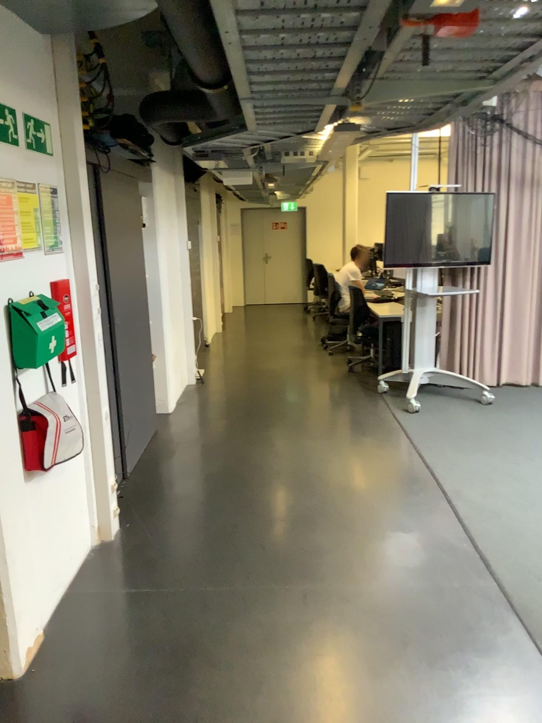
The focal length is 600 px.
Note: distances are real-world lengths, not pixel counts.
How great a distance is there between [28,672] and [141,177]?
3143 mm

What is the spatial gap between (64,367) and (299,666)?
1590mm

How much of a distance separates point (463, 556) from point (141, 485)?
200 centimetres

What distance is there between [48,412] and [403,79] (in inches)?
73.5

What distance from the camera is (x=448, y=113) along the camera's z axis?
2896 mm

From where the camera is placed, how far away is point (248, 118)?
270 cm

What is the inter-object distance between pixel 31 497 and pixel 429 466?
2.66 m

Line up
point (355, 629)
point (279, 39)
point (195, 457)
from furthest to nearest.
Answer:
point (195, 457)
point (355, 629)
point (279, 39)

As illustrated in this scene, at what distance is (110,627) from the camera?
8.21 feet

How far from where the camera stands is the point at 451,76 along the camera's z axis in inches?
88.1

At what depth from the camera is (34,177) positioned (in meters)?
2.42

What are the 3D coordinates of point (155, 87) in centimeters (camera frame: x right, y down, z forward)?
(-56, -131, 294)

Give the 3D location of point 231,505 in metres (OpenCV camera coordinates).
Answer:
(-0.23, 0.90, 3.55)

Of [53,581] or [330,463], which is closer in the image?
[53,581]

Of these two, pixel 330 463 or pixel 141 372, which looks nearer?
pixel 330 463

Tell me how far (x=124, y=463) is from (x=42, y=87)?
8.00 ft

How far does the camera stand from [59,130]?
2738 millimetres

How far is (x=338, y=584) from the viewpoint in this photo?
276 centimetres

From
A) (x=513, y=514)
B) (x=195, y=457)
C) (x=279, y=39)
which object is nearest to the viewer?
(x=279, y=39)

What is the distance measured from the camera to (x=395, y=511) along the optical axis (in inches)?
136

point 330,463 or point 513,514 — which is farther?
point 330,463

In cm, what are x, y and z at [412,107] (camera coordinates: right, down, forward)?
(66, -113, 276)

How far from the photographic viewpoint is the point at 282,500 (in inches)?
142
